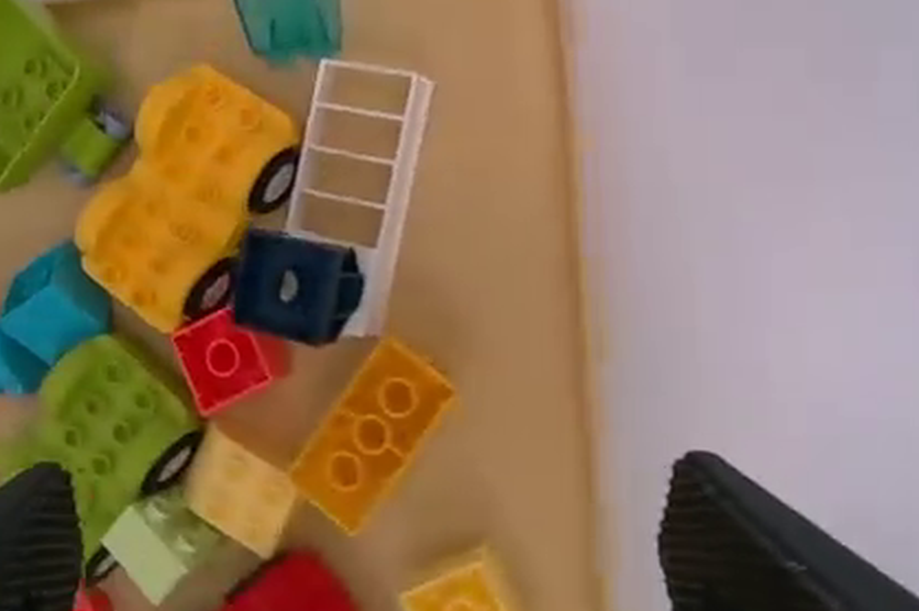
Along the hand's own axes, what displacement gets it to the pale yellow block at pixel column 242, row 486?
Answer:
Left by 1.9 in, down by 6.5 in, forward by 6.6 in.
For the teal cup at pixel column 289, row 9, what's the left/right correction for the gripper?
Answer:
Left by 1.2 in.
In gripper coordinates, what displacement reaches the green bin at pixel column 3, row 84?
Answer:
Left by 5.9 in, down by 1.6 in, forward by 10.4 in.
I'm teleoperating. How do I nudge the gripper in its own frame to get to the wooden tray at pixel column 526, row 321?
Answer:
Right by 2.2 in, down by 4.0 in, forward by 7.3 in.
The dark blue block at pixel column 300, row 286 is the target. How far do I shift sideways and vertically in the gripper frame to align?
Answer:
Left by 0.9 in, down by 3.1 in.
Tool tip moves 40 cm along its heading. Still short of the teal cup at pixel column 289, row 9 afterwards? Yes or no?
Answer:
No.
